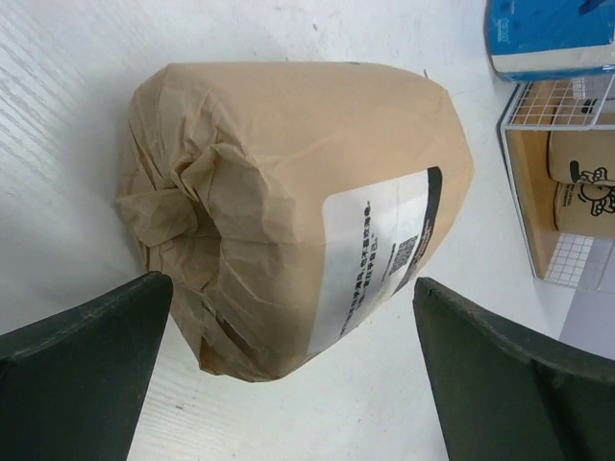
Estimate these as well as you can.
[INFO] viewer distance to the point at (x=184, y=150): 4.7 in
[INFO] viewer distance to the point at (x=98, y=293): 6.7 in
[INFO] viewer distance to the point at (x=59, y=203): 6.1 in
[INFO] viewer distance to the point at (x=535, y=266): 23.3 in
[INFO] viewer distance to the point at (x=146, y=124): 5.5 in
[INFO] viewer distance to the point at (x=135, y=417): 4.8 in
